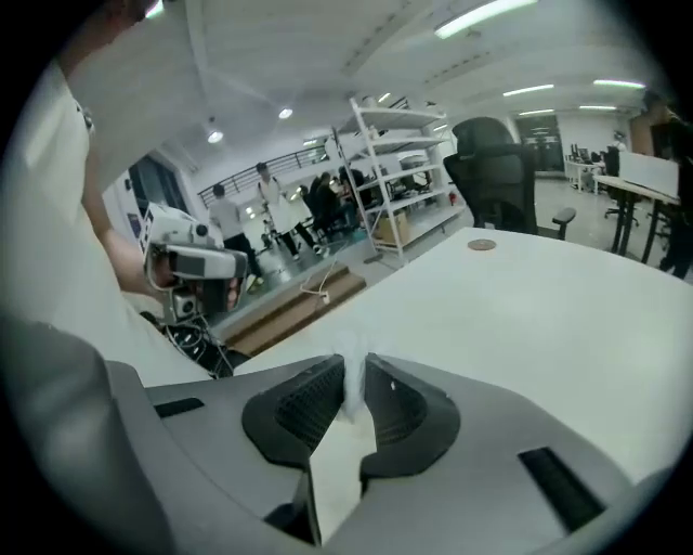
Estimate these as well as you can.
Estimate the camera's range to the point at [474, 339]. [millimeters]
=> Depth: 141 mm.
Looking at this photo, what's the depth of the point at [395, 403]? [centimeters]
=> About 7 cm from the camera.
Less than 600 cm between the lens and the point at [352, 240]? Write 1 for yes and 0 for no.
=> 1
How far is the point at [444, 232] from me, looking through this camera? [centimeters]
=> 233 cm.
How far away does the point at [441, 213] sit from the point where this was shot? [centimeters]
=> The point at [441, 213] sits about 274 cm away.
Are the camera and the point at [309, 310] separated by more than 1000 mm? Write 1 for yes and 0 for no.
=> 1
